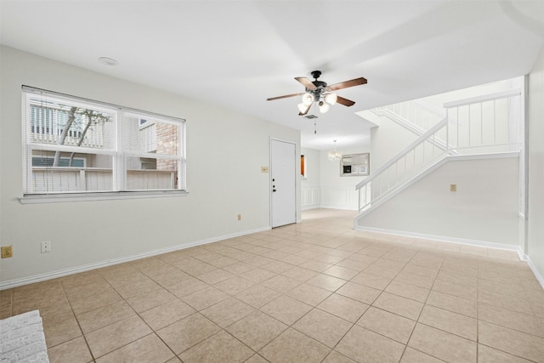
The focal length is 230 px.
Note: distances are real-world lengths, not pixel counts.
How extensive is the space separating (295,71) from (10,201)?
3499 mm

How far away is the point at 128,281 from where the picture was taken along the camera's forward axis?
2604 mm

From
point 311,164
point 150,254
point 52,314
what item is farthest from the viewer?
point 311,164

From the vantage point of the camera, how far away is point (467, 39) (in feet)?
7.70

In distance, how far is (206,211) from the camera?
4.17 metres

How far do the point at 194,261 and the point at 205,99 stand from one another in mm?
2648

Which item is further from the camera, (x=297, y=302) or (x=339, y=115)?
(x=339, y=115)

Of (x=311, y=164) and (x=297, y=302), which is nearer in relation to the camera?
(x=297, y=302)

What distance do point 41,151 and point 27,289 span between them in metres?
1.49

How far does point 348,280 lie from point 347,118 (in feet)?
12.2

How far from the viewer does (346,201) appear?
30.0 ft

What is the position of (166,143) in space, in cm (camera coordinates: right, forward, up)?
(-170, 373, 62)

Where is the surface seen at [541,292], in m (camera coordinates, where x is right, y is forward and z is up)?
(2.65, 2.27, -1.09)

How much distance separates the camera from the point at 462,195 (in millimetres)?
4023

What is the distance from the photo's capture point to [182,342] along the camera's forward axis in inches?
63.7

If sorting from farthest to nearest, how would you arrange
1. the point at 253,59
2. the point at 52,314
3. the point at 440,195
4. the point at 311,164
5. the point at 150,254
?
the point at 311,164
the point at 440,195
the point at 150,254
the point at 253,59
the point at 52,314

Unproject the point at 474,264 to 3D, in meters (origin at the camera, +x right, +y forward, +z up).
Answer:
(2.67, 3.05, -1.10)

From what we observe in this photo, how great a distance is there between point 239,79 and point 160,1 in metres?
1.45

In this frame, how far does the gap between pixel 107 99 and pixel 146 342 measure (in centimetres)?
297

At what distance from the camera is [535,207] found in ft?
9.08

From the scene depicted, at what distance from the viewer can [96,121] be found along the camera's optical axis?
304 centimetres

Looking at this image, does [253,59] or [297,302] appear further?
[253,59]

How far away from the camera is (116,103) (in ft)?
10.4
